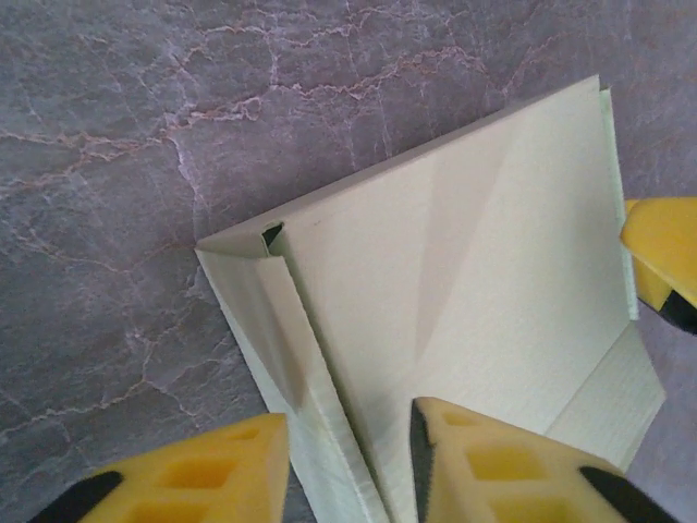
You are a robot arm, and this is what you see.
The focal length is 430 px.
**Question:** What is the distance between the camera and the box at 479,283 in inches? Roughly is fine.
**Answer:** 5

**Question:** Tell me the distance from the viewpoint to the spot at 155,250. Report lengths in inches. Roughly is fine.
**Answer:** 4

**Question:** Which of these is closer to the viewer: the spot at 677,476 or the spot at 150,59?
**Answer:** spot at 150,59

**Question:** The spot at 263,100 vs the spot at 532,89: is the first one farther from the camera? Reply YES or NO.
**Answer:** NO

**Question:** What distance is the spot at 566,386 from the camera at in inches? Roughly is fine.
**Answer:** 6

**Question:** I need the actual distance from the spot at 263,100 to the box at 479,283, not the on-screen one. Report lengths in inches. Roughly is fine.
**Answer:** 3

